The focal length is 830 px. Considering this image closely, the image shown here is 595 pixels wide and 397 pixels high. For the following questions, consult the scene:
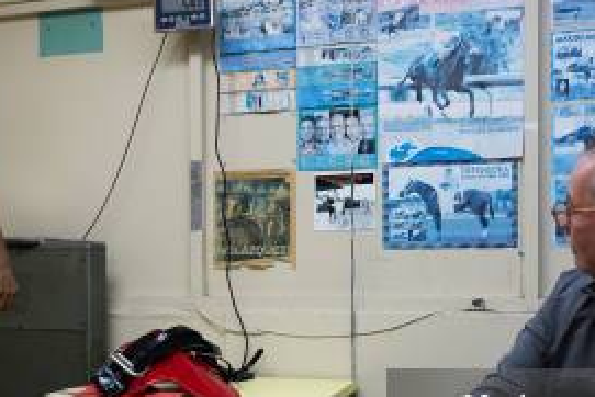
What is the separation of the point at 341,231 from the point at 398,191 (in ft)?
0.75

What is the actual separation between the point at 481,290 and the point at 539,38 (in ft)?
2.59

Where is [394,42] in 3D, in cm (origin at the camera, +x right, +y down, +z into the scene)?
(31, -50, 274)

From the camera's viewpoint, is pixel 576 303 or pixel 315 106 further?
pixel 315 106

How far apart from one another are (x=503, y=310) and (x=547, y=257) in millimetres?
212

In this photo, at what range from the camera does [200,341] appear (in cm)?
236

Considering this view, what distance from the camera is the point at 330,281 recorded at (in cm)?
275

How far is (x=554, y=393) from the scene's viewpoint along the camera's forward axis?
1546mm

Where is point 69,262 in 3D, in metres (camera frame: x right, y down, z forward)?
(-0.77, 0.22, 2.76)

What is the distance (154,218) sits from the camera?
2942 mm

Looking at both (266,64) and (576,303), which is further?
(266,64)

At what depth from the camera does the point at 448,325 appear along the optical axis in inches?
103

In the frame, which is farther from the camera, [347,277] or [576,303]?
[347,277]

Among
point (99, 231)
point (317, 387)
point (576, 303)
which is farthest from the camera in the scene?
point (99, 231)

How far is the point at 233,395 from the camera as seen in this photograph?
2.20 metres

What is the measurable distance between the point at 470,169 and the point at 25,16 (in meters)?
1.74

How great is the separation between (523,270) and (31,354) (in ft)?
5.44

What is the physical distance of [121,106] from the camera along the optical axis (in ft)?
9.84

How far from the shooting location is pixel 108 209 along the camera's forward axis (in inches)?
118

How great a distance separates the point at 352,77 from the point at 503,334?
961 mm

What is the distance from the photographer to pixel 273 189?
2.83m

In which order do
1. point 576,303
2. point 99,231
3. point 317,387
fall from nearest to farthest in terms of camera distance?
point 576,303 → point 317,387 → point 99,231

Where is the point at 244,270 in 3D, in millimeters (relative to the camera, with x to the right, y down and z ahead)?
(-183, 253, 2838)
